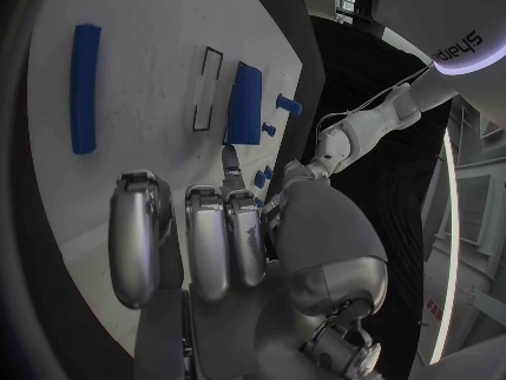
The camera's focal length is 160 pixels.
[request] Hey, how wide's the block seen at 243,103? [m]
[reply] 0.030
